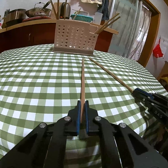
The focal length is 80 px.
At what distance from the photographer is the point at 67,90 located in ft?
0.50

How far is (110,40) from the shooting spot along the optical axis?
663mm

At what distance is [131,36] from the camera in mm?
1255

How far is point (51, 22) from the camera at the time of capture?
461 mm

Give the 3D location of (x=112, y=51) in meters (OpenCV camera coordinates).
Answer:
(0.634, -0.711, 1.591)

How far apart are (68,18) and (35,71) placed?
78.6 cm

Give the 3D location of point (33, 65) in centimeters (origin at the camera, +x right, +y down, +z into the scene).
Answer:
(-15.1, -5.5, 20.1)

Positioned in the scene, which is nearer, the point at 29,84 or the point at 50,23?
the point at 29,84

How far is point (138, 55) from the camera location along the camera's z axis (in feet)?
5.76

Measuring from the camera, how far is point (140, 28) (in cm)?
120.6

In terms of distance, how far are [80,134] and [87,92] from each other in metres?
0.09

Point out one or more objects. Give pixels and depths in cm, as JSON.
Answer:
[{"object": "green checked table", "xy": [31, 84], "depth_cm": 14.4}, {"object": "chopstick", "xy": [82, 80], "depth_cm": 18.3}]

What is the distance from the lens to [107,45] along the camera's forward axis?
2.279ft

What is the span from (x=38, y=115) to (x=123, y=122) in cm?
14.3

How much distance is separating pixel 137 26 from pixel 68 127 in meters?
1.95

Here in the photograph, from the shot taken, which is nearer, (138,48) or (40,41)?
(40,41)

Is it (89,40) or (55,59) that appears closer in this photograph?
(55,59)

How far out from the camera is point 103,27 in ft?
0.85
